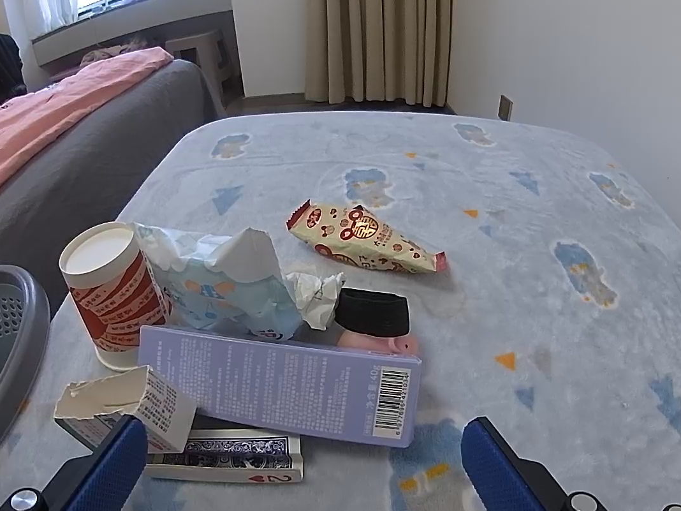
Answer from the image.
Input: If every pixel's y were replaced by height minus y, which side would the red-and-white cup land on, left or right?
Output: left
Input: If you tore the picture into two strips with a vertical tear separating the red-and-white cup from the snack wrapper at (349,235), which strip would the snack wrapper be on, the left or right strip?
Output: right
Input: If this photo were rotated 360 degrees, which side would the box at (90,407) be on, left or right?
Output: left
